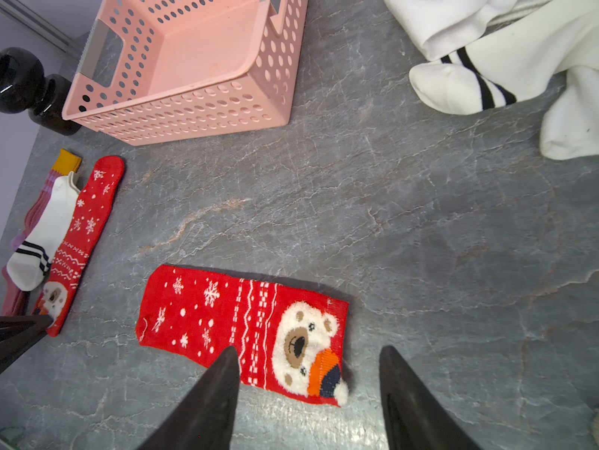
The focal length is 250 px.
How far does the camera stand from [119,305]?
1.054ft

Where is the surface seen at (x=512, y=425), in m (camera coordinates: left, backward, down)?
(-0.128, -0.150, 0.112)

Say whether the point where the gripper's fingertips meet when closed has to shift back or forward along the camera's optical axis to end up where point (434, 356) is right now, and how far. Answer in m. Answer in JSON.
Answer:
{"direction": "forward", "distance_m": 0.078}

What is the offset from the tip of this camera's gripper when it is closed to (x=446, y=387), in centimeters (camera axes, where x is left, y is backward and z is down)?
(-9.4, -7.1, 5.3)

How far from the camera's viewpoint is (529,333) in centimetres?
15.5

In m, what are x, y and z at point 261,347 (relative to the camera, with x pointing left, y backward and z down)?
(0.032, -0.221, 0.098)

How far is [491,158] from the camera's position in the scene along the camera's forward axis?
0.185 m

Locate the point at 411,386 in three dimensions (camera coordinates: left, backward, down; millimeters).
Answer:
(-34, -76, 45)

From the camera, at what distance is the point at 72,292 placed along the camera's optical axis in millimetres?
363

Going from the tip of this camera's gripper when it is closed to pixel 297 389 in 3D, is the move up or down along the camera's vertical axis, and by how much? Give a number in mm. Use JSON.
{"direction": "down", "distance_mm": 70}

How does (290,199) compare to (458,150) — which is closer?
(458,150)

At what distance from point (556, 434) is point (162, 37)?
23.72 inches

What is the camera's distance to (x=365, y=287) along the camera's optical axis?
0.669 ft

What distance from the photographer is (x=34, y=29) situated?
589mm

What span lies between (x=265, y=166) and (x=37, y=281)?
42.6cm

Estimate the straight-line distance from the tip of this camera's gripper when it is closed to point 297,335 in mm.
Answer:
116

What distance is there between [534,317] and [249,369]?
212mm

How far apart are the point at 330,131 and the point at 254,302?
16.9cm

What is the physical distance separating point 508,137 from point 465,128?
29 millimetres

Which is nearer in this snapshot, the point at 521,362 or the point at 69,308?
the point at 521,362

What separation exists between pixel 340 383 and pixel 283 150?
8.03 inches

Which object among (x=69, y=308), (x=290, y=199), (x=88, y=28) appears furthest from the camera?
(x=88, y=28)

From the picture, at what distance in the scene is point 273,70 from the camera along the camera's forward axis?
0.754 feet

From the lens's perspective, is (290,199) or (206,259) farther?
(206,259)

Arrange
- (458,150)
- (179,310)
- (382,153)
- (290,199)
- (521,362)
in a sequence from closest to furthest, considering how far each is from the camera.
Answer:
(521,362) < (458,150) < (382,153) < (290,199) < (179,310)

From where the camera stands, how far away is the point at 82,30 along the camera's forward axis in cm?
61.0

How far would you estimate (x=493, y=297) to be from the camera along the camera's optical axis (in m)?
0.167
